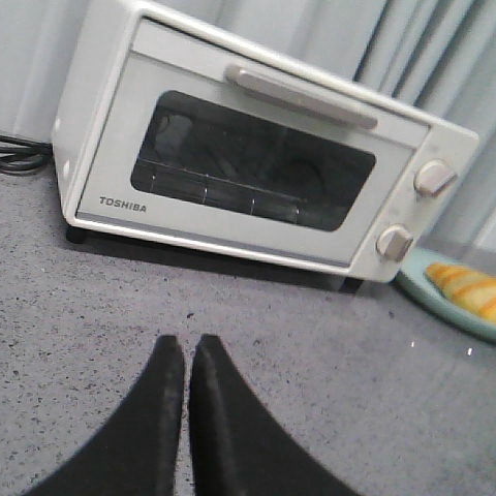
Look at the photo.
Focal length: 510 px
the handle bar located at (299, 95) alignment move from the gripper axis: Right by 9 cm, then up by 3 cm.
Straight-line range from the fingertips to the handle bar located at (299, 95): 31 cm.
